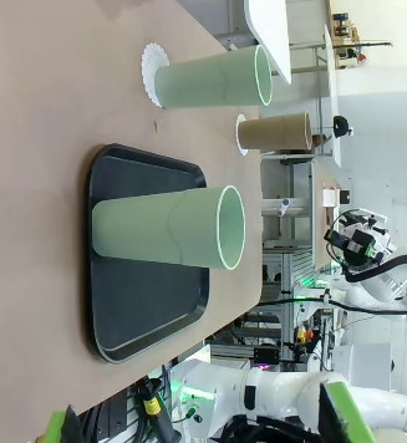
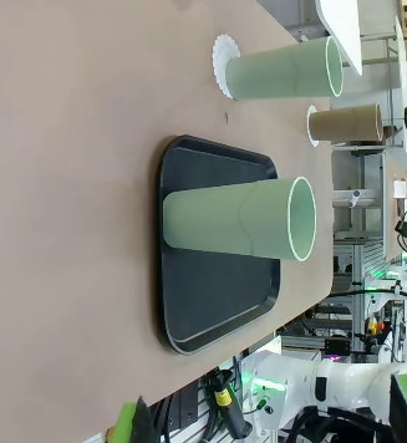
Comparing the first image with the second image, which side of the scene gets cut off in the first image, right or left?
Left
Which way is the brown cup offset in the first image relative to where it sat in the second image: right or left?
Left
